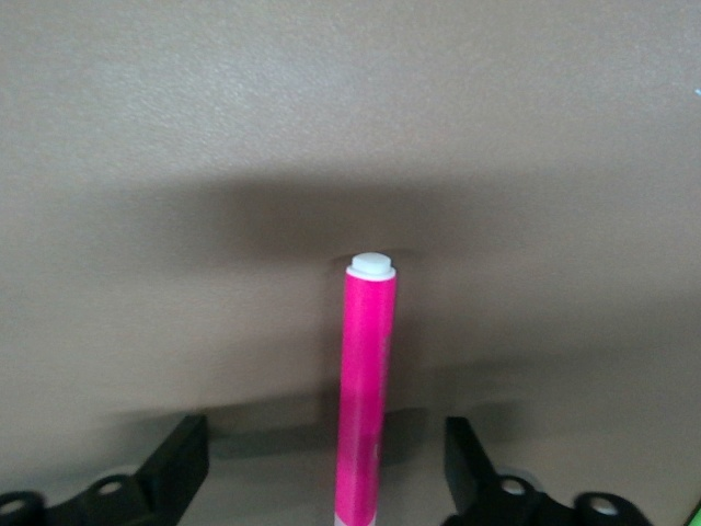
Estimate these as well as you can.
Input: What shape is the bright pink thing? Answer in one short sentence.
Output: It is a long, thin cylinder.
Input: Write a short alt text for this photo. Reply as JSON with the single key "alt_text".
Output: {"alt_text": "A bright pink marker with a white end between two black gripper fingers, against a plain beige-grey surface."}
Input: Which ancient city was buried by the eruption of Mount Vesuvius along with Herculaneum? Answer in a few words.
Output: Pompeii
Input: camera to the pink marker near (367, 393) distance pls
I need it in centimetres. Answer in a sentence.
Output: The distance from the camera to the pink marker near (367, 393) is 13.2 cm.
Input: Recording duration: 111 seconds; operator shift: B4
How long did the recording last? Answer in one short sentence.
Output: The recording lasted 111 seconds.
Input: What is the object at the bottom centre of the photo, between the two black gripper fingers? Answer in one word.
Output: Marker
